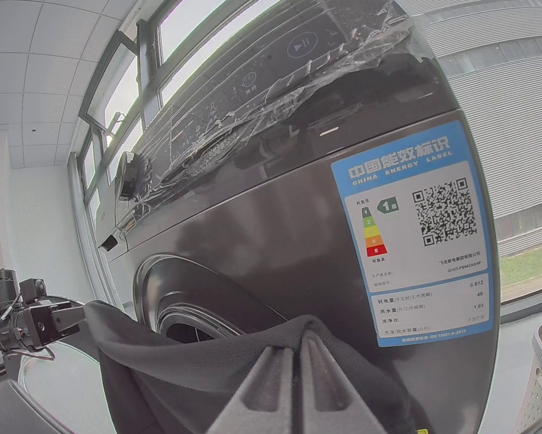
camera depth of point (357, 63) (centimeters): 7.3
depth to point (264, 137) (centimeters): 11.3
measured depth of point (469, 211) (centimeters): 6.5
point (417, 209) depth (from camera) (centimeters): 7.8
